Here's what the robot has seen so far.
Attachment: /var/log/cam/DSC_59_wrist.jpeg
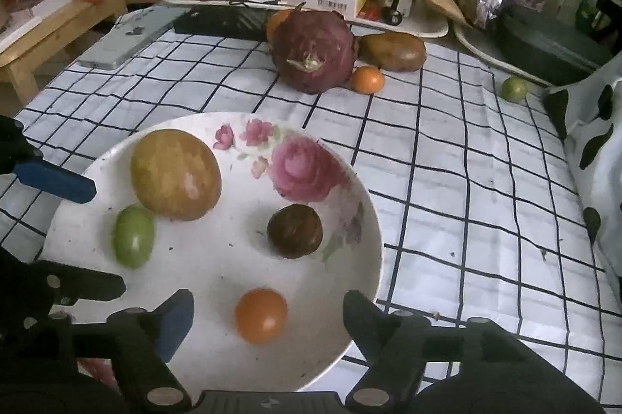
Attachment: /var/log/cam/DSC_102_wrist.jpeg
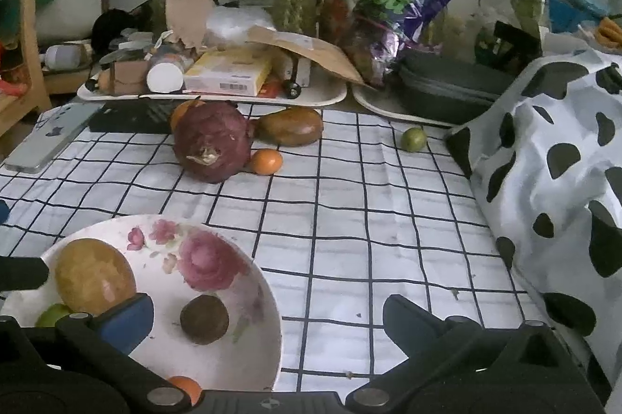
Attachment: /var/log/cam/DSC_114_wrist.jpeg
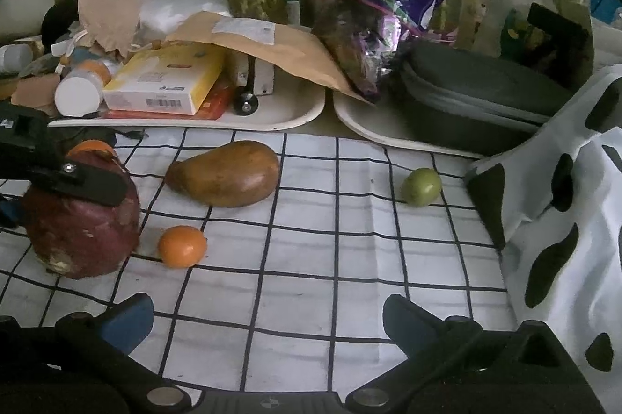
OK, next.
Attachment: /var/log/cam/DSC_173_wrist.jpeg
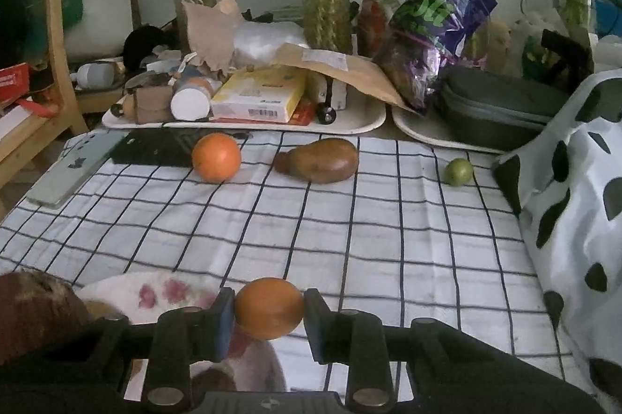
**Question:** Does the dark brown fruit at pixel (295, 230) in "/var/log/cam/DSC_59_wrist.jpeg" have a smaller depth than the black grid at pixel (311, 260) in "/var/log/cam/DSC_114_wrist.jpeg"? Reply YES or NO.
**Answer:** YES

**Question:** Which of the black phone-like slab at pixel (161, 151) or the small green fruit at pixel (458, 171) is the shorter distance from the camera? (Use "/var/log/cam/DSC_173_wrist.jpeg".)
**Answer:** The small green fruit

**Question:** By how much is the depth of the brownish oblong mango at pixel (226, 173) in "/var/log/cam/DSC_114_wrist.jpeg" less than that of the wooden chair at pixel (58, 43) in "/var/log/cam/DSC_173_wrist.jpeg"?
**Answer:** 46.7cm

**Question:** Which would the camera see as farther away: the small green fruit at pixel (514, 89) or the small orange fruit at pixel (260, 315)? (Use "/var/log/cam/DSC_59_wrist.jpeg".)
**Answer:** The small green fruit

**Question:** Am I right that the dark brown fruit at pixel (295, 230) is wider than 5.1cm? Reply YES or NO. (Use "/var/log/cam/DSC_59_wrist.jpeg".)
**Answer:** NO

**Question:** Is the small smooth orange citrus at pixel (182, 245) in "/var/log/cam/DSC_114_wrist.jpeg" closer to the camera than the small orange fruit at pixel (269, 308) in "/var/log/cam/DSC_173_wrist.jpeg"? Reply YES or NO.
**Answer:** NO

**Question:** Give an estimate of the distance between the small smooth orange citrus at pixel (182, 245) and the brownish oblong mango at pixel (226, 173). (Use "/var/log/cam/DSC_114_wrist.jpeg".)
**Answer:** 6.0cm

